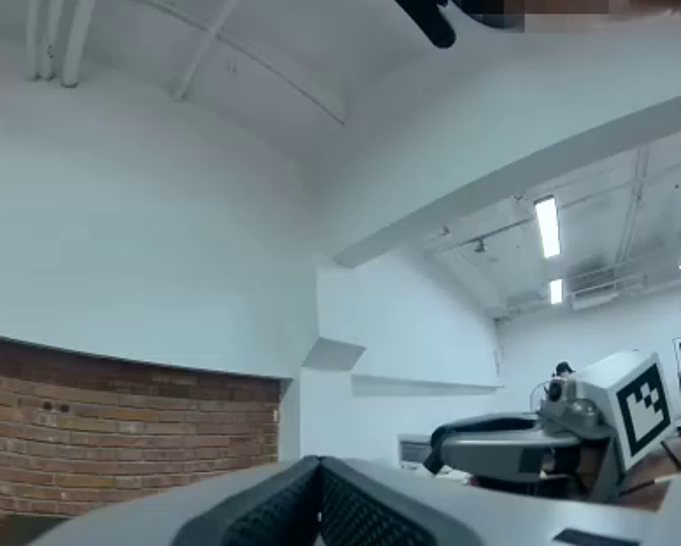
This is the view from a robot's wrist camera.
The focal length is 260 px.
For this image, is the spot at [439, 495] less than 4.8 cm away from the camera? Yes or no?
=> No
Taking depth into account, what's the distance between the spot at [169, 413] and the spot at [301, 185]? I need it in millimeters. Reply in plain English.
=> The distance from the spot at [169, 413] to the spot at [301, 185] is 1794 mm.
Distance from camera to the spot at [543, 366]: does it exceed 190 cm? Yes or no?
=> Yes
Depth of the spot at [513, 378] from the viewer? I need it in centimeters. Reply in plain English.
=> Seen from the camera, the spot at [513, 378] lies at a depth of 481 cm.
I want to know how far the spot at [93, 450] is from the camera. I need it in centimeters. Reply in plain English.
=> The camera sees the spot at [93, 450] at a depth of 63 cm.
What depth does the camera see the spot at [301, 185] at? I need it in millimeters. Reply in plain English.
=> The estimated depth of the spot at [301, 185] from the camera is 2070 mm.
